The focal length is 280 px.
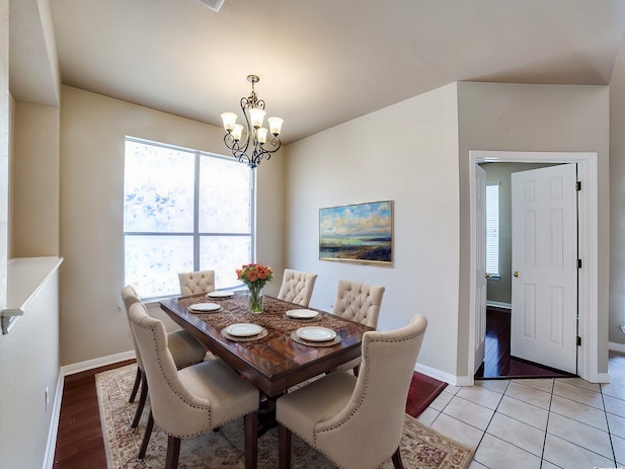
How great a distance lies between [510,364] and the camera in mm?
3018

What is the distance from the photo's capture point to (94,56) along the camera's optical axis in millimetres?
2402

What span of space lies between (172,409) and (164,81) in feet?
9.43

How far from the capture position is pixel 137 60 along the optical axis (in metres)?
2.45

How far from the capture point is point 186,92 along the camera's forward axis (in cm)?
300

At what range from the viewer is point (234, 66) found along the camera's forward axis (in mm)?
2502

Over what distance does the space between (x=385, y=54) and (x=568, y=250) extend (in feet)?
8.75

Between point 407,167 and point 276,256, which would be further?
point 276,256

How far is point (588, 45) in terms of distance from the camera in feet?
6.98

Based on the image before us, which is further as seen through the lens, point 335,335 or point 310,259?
point 310,259

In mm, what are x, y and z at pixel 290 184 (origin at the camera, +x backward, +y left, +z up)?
(-4695, 372, 838)

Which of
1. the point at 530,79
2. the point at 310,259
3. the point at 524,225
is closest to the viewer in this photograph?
the point at 530,79

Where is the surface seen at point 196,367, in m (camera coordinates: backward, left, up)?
(-1.92, 0.80, -0.92)

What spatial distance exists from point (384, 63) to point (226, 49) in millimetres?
1342

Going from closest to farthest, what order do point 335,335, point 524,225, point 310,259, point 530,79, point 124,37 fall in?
point 335,335, point 124,37, point 530,79, point 524,225, point 310,259

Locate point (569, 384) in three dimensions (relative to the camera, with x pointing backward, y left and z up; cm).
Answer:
(-258, -246, -143)

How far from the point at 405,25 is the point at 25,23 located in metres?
2.39

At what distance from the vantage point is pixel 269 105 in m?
3.28

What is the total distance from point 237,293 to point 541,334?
337 cm

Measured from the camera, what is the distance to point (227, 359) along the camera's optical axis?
5.36 ft

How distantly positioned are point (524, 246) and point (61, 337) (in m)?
5.09

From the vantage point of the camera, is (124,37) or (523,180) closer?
(124,37)

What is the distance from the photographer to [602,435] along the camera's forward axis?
1.92 meters
